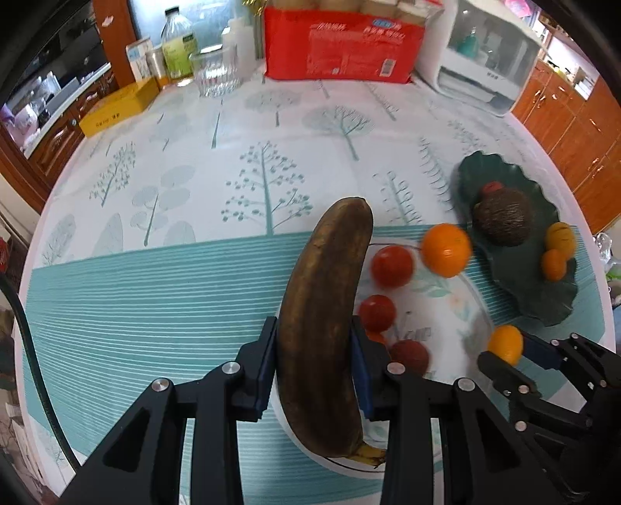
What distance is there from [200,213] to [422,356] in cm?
22.2

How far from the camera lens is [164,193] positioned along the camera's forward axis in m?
0.22

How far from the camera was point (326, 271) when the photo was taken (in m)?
0.10

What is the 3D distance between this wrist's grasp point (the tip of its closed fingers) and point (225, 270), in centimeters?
9.2

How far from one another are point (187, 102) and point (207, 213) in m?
0.28

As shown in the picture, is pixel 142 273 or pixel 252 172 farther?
pixel 252 172

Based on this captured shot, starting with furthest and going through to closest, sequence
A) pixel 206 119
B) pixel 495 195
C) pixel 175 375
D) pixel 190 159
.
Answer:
pixel 206 119, pixel 190 159, pixel 495 195, pixel 175 375

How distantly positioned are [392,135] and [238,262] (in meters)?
0.25

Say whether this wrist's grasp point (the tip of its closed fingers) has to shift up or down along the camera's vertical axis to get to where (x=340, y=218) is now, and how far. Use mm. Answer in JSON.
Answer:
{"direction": "up", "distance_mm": 56}

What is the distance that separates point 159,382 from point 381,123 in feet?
1.16

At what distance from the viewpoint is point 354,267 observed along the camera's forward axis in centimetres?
10.9

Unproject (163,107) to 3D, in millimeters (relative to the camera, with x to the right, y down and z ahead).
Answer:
(-264, -281, 305)

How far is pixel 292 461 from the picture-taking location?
12.8 centimetres

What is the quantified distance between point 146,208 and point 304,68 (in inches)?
12.95

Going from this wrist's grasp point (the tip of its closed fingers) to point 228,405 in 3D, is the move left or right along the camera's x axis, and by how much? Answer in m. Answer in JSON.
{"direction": "left", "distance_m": 0.024}

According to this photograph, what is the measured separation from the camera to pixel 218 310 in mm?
172

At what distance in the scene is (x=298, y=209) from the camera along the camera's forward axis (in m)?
0.21

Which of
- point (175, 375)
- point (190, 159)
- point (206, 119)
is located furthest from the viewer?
point (206, 119)

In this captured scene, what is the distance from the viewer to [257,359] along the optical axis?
0.08 meters

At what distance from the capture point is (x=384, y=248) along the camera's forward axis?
0.567 ft

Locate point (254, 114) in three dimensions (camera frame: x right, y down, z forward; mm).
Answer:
(-75, -204, 277)

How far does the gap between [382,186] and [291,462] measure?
25.9 cm

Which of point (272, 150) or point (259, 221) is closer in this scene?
point (259, 221)

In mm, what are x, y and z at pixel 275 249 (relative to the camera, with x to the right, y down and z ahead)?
(-28, -11, 195)

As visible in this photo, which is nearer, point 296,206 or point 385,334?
point 385,334

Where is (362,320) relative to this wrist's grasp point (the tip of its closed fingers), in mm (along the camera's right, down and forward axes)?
(37, 4, 26)

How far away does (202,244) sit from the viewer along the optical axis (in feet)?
0.64
